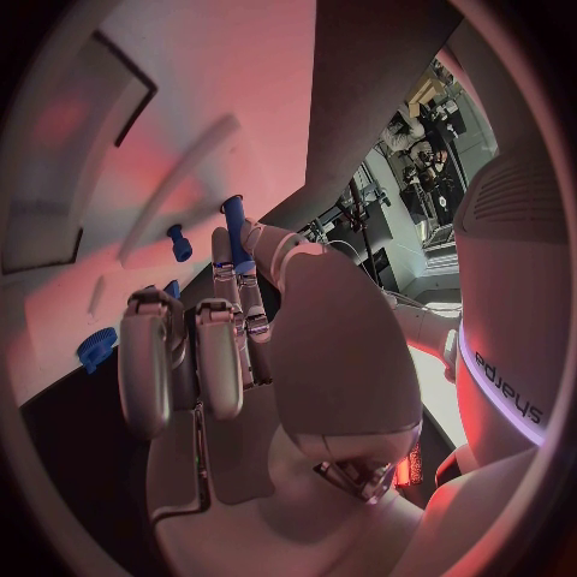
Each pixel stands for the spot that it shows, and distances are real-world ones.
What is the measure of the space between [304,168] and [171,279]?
189mm

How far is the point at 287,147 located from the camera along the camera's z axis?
0.374 feet

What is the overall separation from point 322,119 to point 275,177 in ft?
0.207

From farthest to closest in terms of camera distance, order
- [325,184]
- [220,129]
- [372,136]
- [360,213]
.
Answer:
[360,213]
[325,184]
[372,136]
[220,129]

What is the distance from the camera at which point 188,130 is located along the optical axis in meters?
0.052

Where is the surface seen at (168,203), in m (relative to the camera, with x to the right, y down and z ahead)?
(-0.066, -0.039, 0.075)

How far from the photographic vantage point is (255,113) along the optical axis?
0.224ft

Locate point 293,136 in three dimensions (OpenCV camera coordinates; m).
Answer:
(0.008, -0.095, 0.106)

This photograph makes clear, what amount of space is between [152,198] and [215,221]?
0.071m

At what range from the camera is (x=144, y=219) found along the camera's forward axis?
0.233ft

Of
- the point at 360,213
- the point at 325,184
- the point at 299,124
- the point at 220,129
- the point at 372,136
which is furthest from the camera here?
the point at 360,213

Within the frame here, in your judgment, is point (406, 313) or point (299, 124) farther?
point (406, 313)

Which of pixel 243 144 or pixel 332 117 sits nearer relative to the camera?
pixel 243 144

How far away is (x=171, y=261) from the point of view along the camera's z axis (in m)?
0.133

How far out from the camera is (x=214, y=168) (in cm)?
8.0

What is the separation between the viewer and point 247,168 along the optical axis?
4.05 inches

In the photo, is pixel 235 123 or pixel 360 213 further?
pixel 360 213

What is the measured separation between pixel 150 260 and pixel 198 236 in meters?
0.047

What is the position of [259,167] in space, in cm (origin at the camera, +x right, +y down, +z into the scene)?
(-1.9, -7.6, 11.4)

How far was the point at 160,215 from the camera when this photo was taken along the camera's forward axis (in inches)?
3.04

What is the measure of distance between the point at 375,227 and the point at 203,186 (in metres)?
1.609

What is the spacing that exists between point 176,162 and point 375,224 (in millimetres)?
1635

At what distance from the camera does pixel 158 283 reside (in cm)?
14.5
